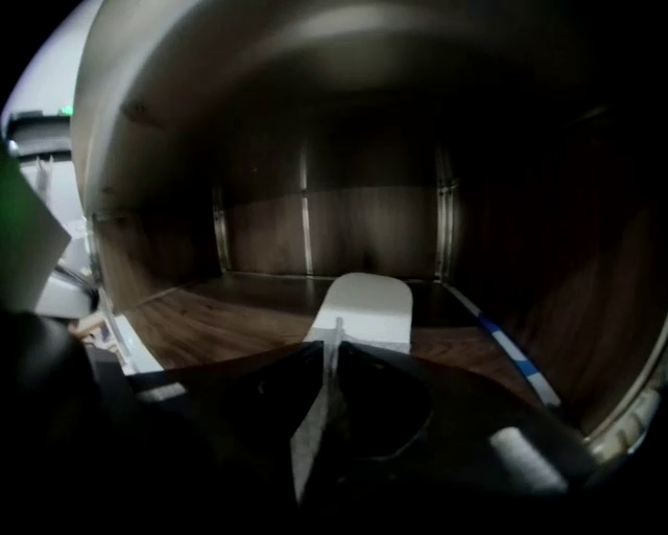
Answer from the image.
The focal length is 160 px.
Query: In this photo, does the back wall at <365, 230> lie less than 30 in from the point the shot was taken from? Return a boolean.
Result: True
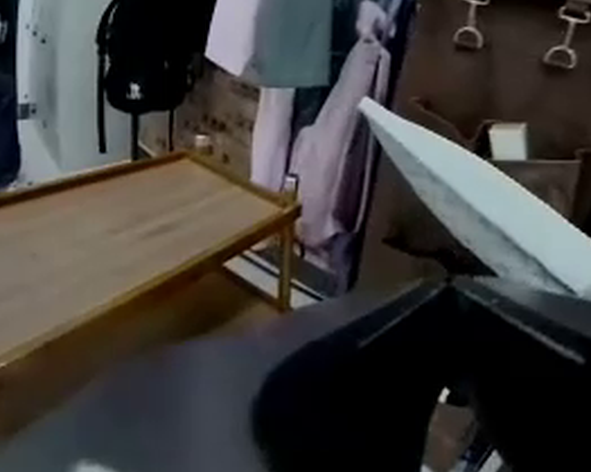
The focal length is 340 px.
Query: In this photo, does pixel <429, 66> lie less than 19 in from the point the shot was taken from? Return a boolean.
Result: True
